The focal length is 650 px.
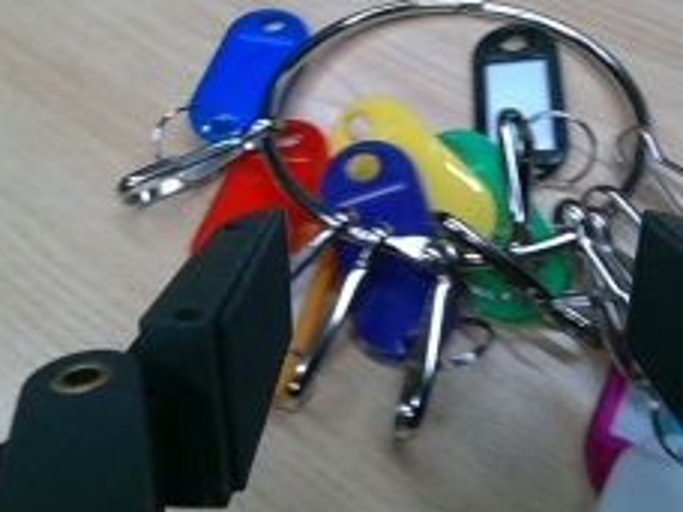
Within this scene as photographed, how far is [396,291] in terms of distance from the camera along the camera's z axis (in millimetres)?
126

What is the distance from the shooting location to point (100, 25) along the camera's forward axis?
183 millimetres

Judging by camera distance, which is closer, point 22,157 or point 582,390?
point 582,390

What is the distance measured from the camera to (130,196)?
0.148 meters

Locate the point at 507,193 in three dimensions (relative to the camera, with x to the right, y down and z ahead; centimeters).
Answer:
(3.4, -1.3, 13.0)

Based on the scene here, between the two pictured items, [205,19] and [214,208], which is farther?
[205,19]

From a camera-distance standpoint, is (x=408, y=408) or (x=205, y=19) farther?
(x=205, y=19)

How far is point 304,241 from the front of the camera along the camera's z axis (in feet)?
0.440

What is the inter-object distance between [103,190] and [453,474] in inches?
3.99

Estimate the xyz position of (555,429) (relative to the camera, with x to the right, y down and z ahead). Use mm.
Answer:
(40, 32, 119)

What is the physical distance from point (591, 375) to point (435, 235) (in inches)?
1.60

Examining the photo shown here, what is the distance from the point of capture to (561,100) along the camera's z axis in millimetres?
147

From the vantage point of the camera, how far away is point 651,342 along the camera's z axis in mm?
90

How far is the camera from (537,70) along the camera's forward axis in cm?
15.1

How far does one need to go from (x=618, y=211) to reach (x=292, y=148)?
2.82 inches

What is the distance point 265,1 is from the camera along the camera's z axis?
18.0 centimetres

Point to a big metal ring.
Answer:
[417, 196]

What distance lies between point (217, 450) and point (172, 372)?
0.034 ft
